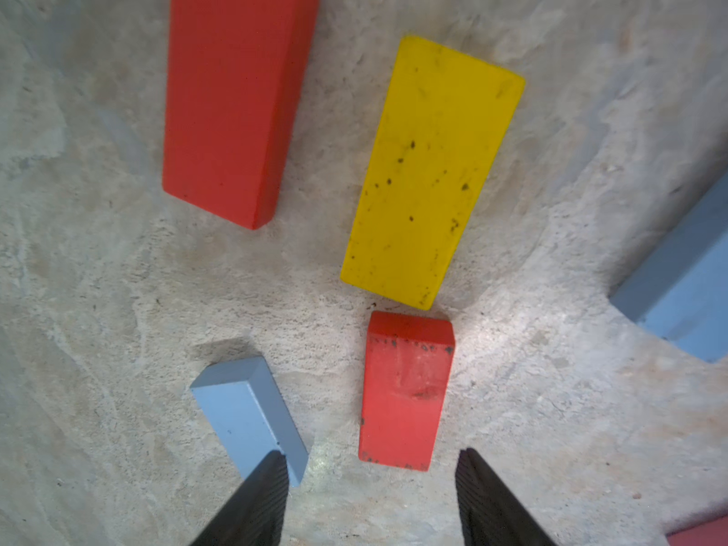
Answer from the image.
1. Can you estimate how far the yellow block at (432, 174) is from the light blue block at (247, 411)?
Approximately 10.5cm
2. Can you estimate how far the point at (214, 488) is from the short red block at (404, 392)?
Approximately 14.4cm
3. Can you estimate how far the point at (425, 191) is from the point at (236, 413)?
Approximately 10.6cm
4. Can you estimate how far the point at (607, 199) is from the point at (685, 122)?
Approximately 2.1cm
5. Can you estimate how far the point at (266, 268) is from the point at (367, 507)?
Approximately 13.0cm
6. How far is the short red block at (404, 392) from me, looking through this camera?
Approximately 9.8cm
